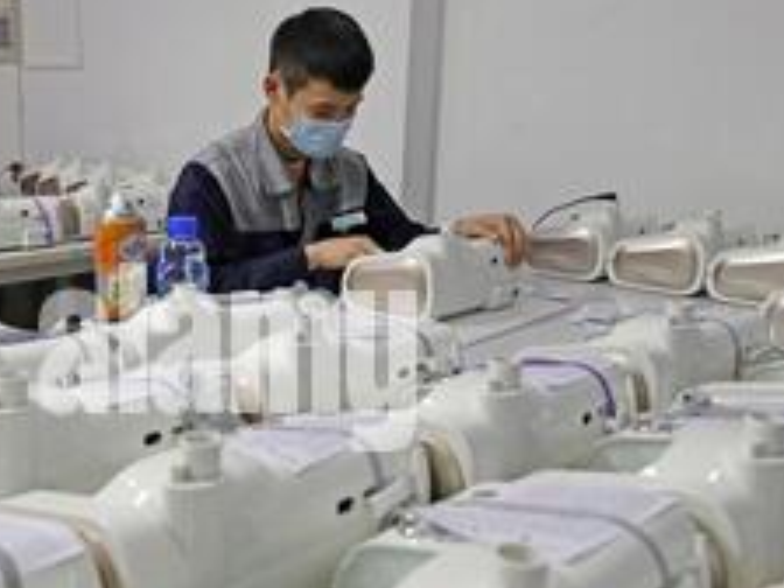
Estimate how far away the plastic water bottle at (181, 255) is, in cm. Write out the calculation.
Endpoints: (173, 216), (172, 290)
True size ≈ 14.2 cm
Size in the image = √((173 − 172)² + (290 − 216)²) = 74 px
Focal length ≈ 1180 px
Depth = focal length × true size ÷ size in the image = 1180 × 14.2 ÷ 74 = 226.4 cm
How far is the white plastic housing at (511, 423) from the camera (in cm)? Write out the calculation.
Endpoints: (420, 439), (628, 392)
True size ≈ 23.2 cm
Size in the image = √((628 − 420)² + (439 − 392)²) = 213 px
Depth = focal length × true size ÷ size in the image = 1180 × 23.2 ÷ 213 = 128.5 cm
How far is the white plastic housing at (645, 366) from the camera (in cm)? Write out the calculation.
Endpoints: (522, 356), (761, 329)
True size ≈ 32.6 cm
Size in the image = √((761 − 522)² + (356 − 329)²) = 241 px
Depth = focal length × true size ÷ size in the image = 1180 × 32.6 ÷ 241 = 159.6 cm
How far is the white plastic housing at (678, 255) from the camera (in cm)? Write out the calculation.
Endpoints: (606, 276), (736, 240)
True size ≈ 28.9 cm
Size in the image = √((736 − 606)² + (276 − 240)²) = 135 px
Depth = focal length × true size ÷ size in the image = 1180 × 28.9 ÷ 135 = 252.6 cm
